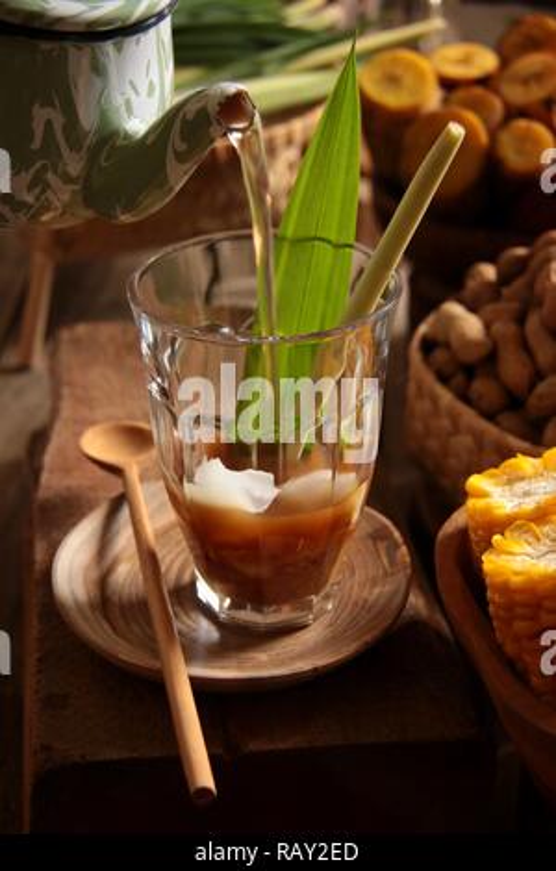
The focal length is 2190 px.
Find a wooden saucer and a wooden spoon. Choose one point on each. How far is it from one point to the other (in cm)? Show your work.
Wooden saucer: pixel (208, 640), depth ~ 64.7 cm
Wooden spoon: pixel (169, 647), depth ~ 62.2 cm
Offset across the image ~ 1.0 cm
Depth offset = 64.7 - 62.2 = 2.5 cm
Total distance = sqrt(offset across the image**2 + depth offset**2) = sqrt(1.0**2 + 2.5**2) = 2.7 cm
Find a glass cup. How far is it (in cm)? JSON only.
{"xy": [256, 429], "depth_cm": 63.1}
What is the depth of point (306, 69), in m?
0.95
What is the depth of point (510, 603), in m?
0.60
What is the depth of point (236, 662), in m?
0.64
